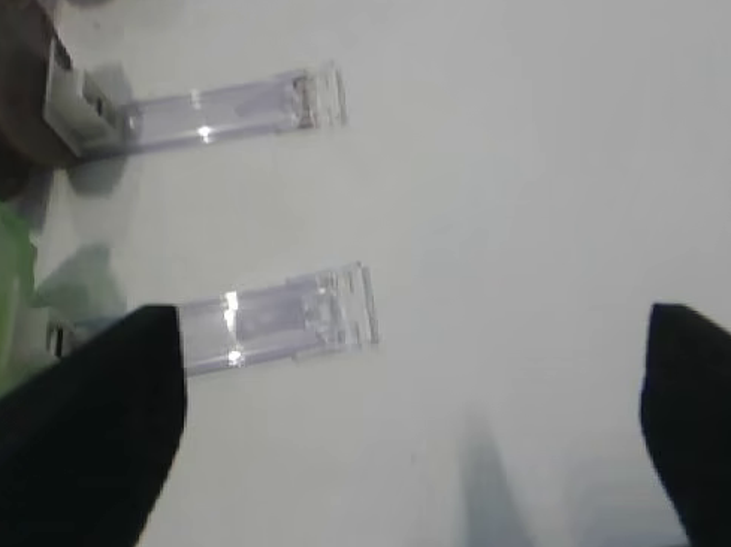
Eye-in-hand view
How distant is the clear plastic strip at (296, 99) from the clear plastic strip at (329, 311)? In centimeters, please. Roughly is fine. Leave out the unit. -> 13
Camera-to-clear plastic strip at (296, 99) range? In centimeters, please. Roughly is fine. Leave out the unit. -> 40
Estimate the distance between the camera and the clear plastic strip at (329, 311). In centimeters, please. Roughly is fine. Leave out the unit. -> 33
